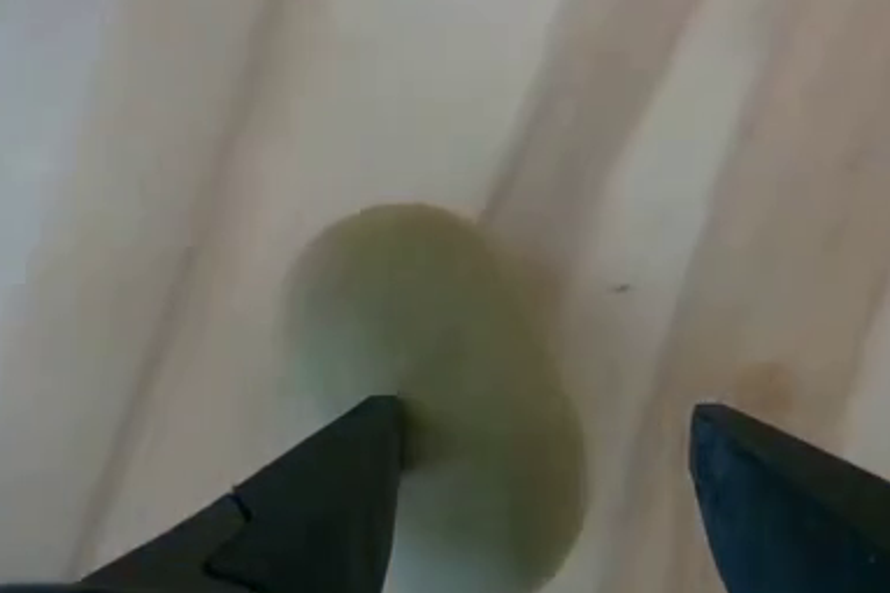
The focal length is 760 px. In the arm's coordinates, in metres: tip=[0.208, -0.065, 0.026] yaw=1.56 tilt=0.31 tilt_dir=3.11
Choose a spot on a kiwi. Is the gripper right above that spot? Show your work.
Kiwi: pixel (435, 410)
Going straight down, the gripper lands at: (547, 431)
Offset right in the picture ≈ -0.016 m
Offset up in the picture ≈ 0.004 m
Picture right, in the arm's axes = (cos(yaw), sin(yaw)) = (cos(1.56), sin(1.56)) = (0.011, 1.000)
Picture up, in the arm's axes = (-sin(yaw), cos(yaw)) = (-1.000, 0.011)
Move = offset right · picture right + offset up · picture up = -0.016 · (0.011, 1.000) + 0.004 · (-1.000, 0.011) = (-0.004, -0.016) m
New position = tip + move = (0.208, -0.065) + (-0.004, -0.016) = (0.204, -0.081) m
Distance to move = √((-0.004)² + (-0.016)²) = 0.016 m
Lined up (within 0.02 m)? 0.016 < 0.02, so yes
